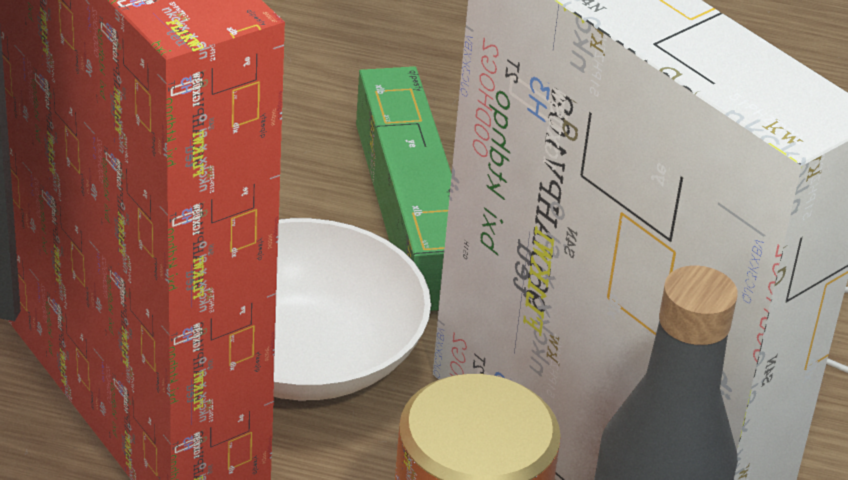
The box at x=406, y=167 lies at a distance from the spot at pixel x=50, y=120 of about 27 cm.
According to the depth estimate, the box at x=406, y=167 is 123 cm from the camera.
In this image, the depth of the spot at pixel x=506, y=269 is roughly 107 cm.
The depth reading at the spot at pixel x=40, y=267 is 109 cm.
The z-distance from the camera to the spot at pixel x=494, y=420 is 98 cm.
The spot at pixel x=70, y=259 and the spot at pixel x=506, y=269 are 22 cm apart.
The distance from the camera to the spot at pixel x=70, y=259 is 105 cm.
